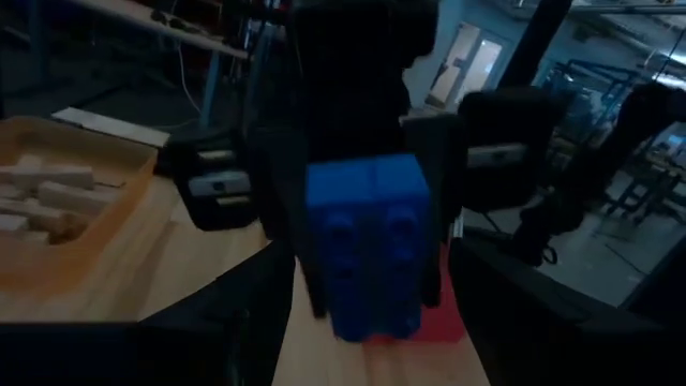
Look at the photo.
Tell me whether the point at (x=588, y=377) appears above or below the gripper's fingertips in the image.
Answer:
below
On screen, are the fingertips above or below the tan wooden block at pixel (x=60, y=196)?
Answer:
below
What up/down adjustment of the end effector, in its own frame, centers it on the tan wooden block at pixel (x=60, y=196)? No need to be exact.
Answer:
0.08 m down
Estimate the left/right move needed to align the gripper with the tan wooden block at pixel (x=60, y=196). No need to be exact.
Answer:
0.34 m left
